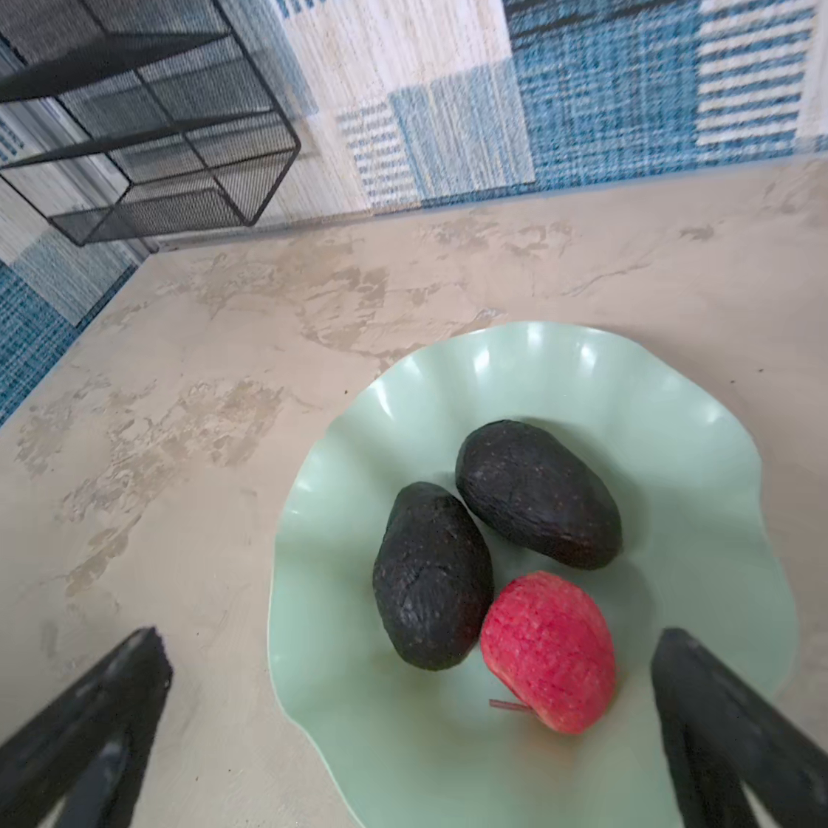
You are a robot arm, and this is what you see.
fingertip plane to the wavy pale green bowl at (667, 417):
132 millimetres
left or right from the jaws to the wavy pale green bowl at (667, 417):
Right
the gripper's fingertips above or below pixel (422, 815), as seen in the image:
Above
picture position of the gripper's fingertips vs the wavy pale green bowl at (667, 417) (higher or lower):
Lower
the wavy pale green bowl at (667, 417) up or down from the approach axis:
Down
